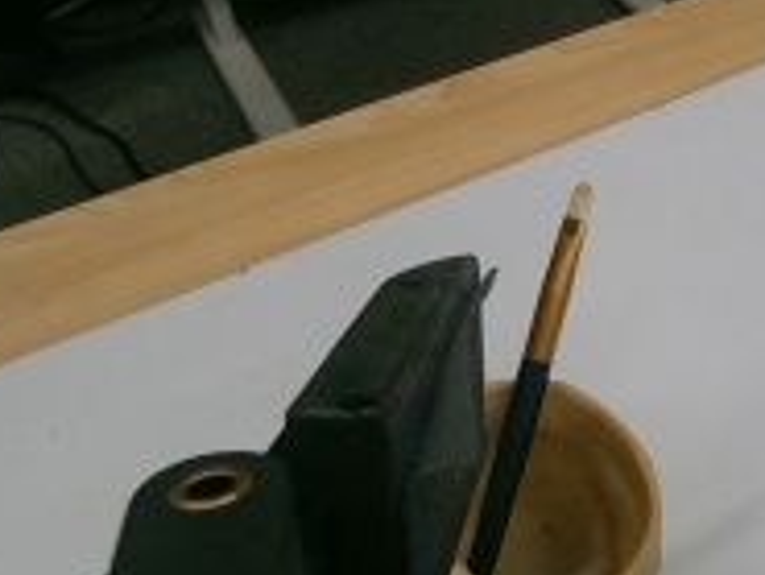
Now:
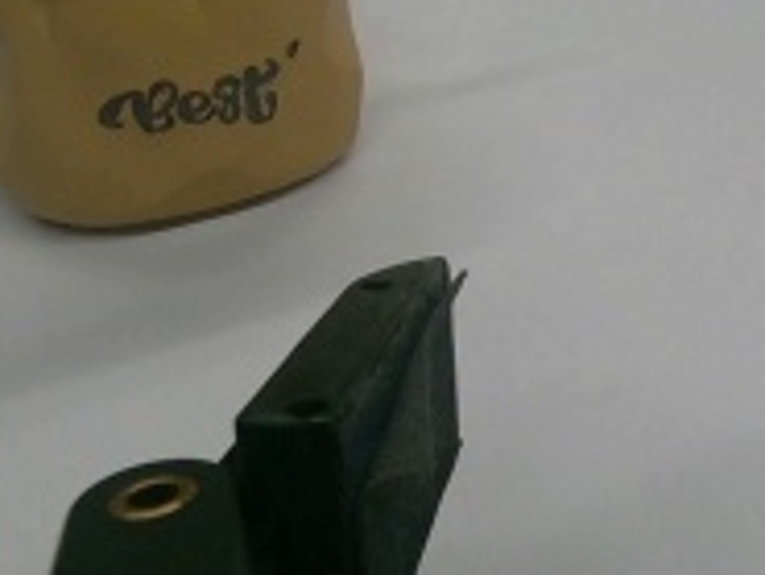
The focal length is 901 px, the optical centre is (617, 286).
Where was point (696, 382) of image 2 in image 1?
out of view
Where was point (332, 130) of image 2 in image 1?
out of view
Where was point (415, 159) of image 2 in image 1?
out of view
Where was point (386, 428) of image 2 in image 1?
on the gripper
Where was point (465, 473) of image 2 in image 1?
out of view
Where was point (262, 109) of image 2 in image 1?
out of view
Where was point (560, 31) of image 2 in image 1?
out of view
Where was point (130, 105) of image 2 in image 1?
out of view
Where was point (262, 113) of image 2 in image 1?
out of view
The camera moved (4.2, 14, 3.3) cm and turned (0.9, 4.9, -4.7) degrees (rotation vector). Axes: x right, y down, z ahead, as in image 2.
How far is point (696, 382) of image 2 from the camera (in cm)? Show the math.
In image 1: out of view, so can't triangulate
Depth: about 18.8 cm
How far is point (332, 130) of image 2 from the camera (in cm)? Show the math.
In image 1: out of view, so can't triangulate
Depth: about 20.6 cm
